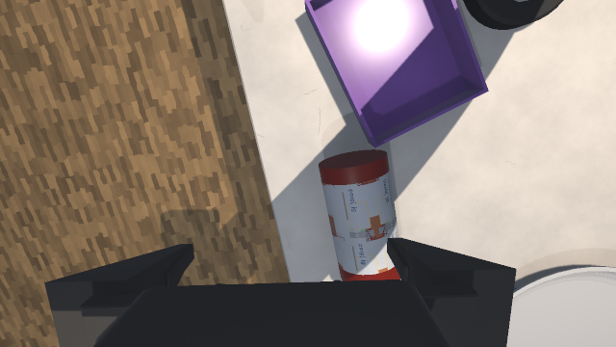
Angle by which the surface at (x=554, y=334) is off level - 0 deg
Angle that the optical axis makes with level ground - 76 deg
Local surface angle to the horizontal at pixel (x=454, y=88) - 1 deg
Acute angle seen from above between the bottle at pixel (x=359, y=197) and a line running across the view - 78 deg
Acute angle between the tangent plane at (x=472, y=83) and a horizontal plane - 90 deg
